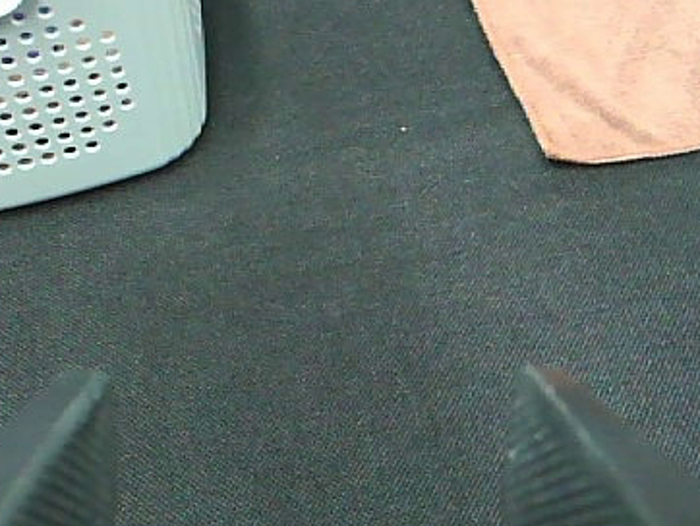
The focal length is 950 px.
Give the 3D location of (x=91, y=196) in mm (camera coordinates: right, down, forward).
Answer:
(-127, -33, 464)

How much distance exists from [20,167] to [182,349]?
0.375 feet

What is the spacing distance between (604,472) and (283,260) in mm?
349

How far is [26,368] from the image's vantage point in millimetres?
409

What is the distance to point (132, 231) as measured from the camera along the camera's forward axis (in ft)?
1.480

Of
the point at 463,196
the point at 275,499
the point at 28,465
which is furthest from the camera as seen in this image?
the point at 463,196

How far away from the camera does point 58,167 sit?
0.438 metres

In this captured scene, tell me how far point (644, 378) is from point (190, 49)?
244 mm

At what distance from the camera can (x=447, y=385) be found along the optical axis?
0.400m

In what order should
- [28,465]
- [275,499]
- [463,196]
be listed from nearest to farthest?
[28,465], [275,499], [463,196]

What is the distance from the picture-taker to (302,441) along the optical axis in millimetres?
387

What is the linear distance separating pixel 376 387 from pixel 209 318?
8.0cm

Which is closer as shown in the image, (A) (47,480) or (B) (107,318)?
(A) (47,480)

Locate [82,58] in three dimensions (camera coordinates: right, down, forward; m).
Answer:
(-0.112, -0.085, 0.391)

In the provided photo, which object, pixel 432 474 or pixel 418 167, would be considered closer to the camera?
pixel 432 474

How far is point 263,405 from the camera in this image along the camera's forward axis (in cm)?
39.7

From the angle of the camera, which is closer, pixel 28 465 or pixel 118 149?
pixel 28 465

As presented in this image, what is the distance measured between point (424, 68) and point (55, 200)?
0.675ft

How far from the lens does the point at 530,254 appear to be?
17.27 inches

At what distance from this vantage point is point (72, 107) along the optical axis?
0.411 m

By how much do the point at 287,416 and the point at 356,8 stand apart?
0.259 m

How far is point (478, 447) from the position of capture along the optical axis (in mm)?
385

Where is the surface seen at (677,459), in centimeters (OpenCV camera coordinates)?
(12.5, 7.4, 38.1)
